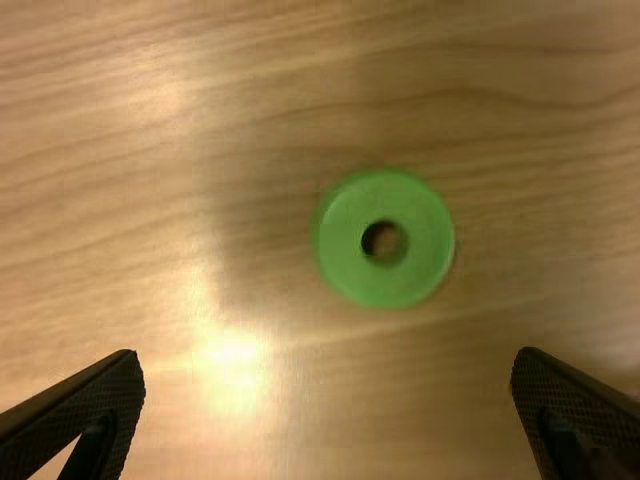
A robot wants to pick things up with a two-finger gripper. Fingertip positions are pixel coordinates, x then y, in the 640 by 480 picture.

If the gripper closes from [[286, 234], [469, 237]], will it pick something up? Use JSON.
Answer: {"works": true}

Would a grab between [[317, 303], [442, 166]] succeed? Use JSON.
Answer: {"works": true}

